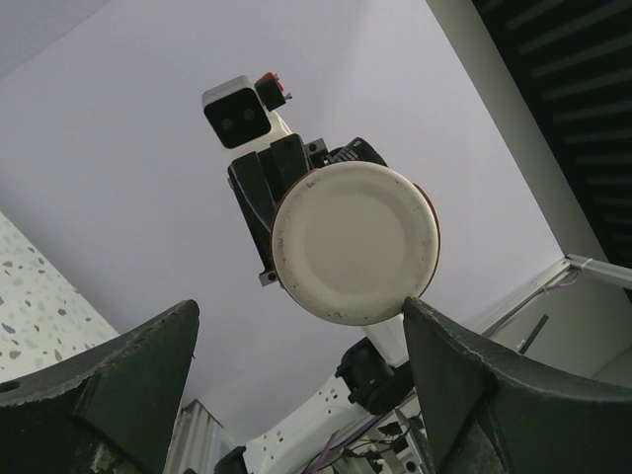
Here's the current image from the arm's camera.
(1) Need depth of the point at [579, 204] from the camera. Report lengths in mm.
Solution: 2635
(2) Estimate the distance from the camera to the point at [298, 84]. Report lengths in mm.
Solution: 789
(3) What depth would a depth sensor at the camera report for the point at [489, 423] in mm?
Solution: 74
